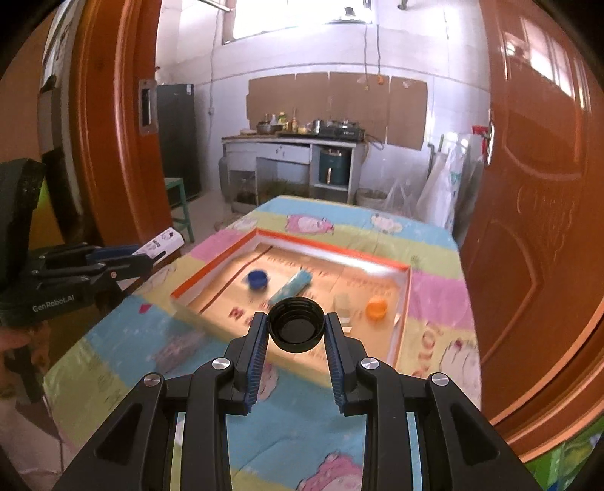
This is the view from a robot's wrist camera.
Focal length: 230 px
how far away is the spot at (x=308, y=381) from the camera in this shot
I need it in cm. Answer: About 22.7 cm.
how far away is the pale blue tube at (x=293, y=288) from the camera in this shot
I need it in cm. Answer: About 33.2 cm.
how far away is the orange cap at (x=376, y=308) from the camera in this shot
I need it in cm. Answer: About 29.9 cm.
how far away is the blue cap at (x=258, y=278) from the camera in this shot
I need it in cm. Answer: About 34.8 cm.
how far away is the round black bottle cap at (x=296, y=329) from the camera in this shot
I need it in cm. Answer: About 12.6 cm.
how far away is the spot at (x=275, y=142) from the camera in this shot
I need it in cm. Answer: About 169.9 cm.
